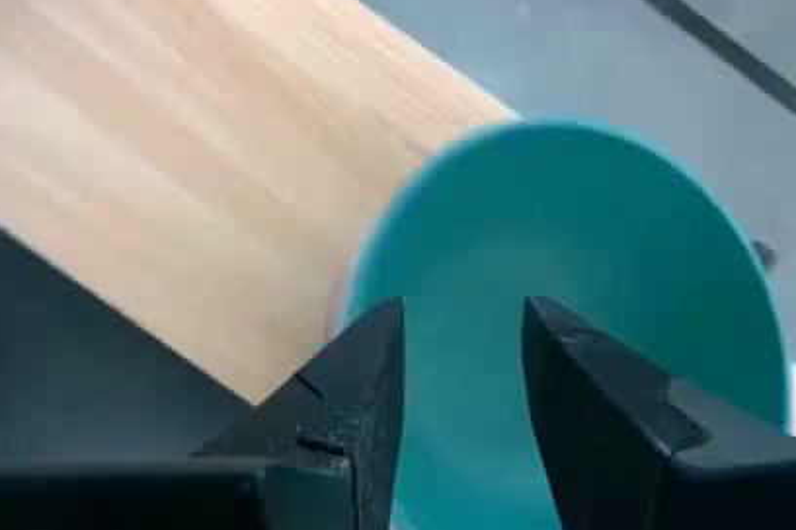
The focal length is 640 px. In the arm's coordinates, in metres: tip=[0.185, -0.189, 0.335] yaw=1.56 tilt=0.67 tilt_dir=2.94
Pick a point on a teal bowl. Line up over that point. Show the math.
Teal bowl: at (627, 256)
Where the gripper would land: (380, 388)
Gap right in the picture ≈ 0.104 m
Gap up in the picture ≈ 0.055 m
Picture right, in the arm's axes = (cos(yaw), sin(yaw)) = (cos(1.56), sin(1.56)) = (0.011, 1.000)
Picture up, in the arm's axes = (-sin(yaw), cos(yaw)) = (-1.000, 0.011)
Move = gap right · picture right + gap up · picture up = 0.104 · (0.011, 1.000) + 0.055 · (-1.000, 0.011) = (-0.054, 0.105) m
New position = tip + move = (0.185, -0.189) + (-0.054, 0.105) = (0.131, -0.084) m
Distance to move = √((-0.054)² + 0.105²) = 0.118 m
Already lined up (within 0.02 m)? 0.118 ≥ 0.02, so no
